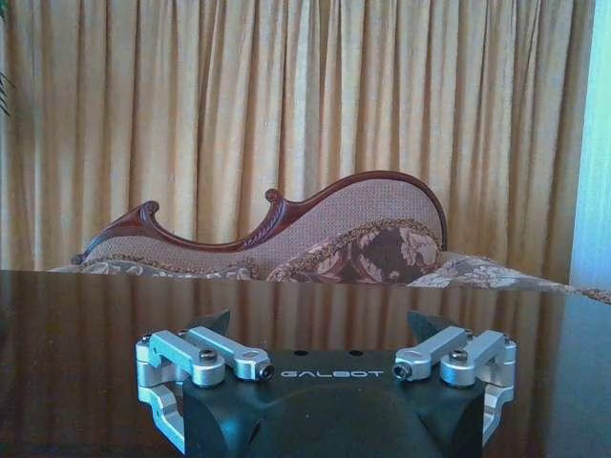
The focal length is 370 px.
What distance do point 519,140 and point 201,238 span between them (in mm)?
2028

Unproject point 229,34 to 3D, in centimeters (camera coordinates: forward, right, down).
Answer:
(216.4, -41.9, -114.7)

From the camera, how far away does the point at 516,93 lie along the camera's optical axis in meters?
2.237

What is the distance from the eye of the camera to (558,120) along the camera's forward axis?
2.249 metres

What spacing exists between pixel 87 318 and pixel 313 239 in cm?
132.5

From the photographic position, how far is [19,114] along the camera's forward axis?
214.3 centimetres

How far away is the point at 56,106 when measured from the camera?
2.150 m

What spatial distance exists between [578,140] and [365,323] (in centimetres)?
257.5

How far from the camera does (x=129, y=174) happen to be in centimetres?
220.4

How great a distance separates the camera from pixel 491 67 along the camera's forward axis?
2.241 m

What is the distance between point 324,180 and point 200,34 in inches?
43.50

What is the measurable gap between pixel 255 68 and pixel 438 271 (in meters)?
1.568

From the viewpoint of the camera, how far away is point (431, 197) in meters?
1.710

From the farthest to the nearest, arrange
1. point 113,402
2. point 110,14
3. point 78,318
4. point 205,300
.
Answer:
point 110,14, point 205,300, point 78,318, point 113,402

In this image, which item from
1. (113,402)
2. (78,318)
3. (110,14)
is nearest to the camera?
(113,402)

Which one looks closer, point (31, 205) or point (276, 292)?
point (276, 292)

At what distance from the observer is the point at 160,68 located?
2165 millimetres

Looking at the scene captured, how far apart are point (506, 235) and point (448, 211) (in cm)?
36.7

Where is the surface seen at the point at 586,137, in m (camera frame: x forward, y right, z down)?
(1.820, 1.402, -0.460)

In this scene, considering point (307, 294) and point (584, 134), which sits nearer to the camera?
point (307, 294)

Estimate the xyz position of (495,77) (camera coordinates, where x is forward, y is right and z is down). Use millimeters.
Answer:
(2245, 1172, -932)

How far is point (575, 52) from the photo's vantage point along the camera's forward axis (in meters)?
2.223

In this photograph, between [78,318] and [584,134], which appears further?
[584,134]
